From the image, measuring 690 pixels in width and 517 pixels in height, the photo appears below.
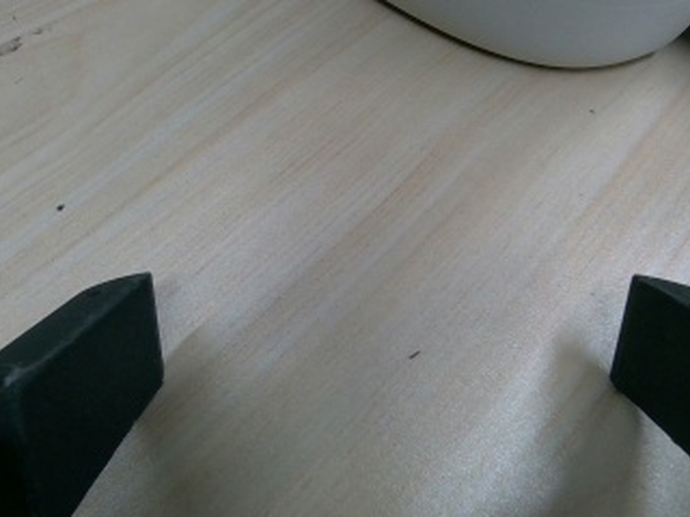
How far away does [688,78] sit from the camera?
133mm

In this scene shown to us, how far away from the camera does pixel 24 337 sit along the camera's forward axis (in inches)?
2.52

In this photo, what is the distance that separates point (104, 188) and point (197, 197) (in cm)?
2.4

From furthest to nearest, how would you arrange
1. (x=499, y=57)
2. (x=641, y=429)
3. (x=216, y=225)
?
1. (x=499, y=57)
2. (x=216, y=225)
3. (x=641, y=429)

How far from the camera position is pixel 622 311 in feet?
0.33

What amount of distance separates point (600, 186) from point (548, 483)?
0.07 meters

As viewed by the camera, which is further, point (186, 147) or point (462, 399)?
point (186, 147)

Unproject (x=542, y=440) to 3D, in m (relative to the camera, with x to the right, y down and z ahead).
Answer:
(0.038, 0.035, 0.089)

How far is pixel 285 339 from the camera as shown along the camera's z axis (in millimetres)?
98

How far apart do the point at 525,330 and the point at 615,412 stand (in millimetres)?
23

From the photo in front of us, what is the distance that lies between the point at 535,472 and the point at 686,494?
27 millimetres

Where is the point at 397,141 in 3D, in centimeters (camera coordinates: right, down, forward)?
(1.4, -3.1, 12.2)

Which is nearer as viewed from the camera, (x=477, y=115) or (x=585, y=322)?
(x=585, y=322)

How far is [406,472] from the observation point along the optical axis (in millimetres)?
87

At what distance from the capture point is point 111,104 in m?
0.13

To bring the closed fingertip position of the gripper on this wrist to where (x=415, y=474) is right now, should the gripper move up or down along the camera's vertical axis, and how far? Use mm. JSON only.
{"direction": "down", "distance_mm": 34}

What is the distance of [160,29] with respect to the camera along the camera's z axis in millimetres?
142

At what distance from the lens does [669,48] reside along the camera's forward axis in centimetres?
13.9

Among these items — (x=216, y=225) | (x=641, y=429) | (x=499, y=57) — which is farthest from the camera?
(x=499, y=57)

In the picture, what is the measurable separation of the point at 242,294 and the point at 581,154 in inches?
3.65

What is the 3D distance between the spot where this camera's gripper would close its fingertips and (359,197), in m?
0.02

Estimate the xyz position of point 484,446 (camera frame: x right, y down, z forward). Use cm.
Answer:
(2.7, 3.6, 8.9)

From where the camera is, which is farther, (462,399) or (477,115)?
(477,115)

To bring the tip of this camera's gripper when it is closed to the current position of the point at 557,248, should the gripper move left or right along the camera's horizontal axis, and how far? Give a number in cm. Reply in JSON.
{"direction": "right", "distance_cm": 3.9}

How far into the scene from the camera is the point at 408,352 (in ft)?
0.32

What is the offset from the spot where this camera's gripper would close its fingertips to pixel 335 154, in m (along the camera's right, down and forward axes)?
(-0.013, -0.033, 0.008)
